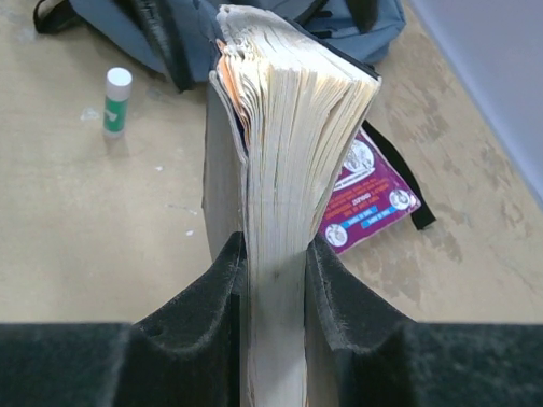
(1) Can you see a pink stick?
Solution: No
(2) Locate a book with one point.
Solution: <287, 110>
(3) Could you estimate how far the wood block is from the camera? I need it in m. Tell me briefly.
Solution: I can't tell, because I don't see any wood block.
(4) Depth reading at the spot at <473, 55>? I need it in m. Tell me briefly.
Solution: Roughly 0.697 m.
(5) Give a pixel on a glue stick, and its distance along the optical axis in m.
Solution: <116, 99>, 0.400 m
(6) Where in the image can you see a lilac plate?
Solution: I can't answer that: there isn't a lilac plate in the photo.
